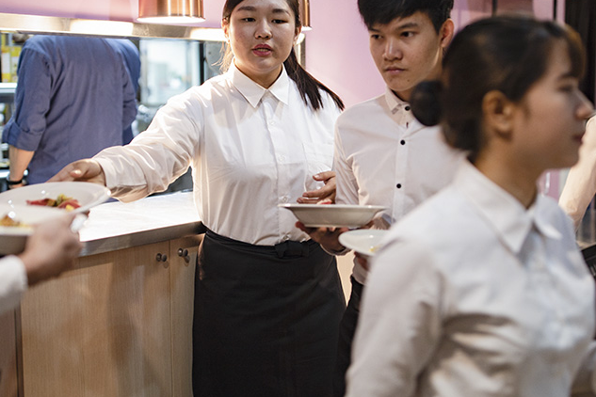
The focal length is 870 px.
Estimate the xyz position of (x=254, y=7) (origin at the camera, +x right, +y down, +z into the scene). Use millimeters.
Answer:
(-121, -539, 2431)

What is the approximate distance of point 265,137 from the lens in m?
2.47

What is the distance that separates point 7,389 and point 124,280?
1.39 feet

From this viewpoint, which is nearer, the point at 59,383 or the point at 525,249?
the point at 525,249

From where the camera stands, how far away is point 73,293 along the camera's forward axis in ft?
7.30

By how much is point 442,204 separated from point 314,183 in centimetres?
131

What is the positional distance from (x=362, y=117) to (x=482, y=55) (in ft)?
3.08

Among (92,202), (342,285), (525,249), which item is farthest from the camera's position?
(342,285)

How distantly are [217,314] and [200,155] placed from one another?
45 cm

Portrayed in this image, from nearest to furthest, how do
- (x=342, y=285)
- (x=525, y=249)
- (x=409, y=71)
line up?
(x=525, y=249), (x=409, y=71), (x=342, y=285)

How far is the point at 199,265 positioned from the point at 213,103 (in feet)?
1.54

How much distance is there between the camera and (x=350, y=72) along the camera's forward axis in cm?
413

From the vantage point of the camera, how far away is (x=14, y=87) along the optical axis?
259 cm

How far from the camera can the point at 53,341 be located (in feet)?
7.14

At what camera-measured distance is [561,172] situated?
19.4 ft

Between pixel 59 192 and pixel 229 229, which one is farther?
pixel 229 229

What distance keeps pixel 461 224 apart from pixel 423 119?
0.98 ft

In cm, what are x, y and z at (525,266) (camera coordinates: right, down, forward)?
(32, 10, 122)

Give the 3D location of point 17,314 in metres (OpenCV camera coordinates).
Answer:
(-0.67, 0.28, 2.08)

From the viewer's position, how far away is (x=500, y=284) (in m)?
1.19

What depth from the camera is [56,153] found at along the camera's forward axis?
2.73 m

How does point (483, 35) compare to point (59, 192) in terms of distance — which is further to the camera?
point (59, 192)

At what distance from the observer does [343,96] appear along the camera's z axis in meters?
4.09
